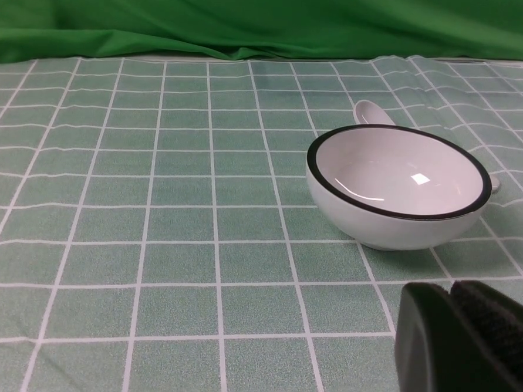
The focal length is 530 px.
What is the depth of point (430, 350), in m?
0.093
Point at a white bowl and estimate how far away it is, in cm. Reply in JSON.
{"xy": [397, 183], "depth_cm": 36.8}
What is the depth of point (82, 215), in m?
0.368
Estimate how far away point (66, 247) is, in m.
0.341
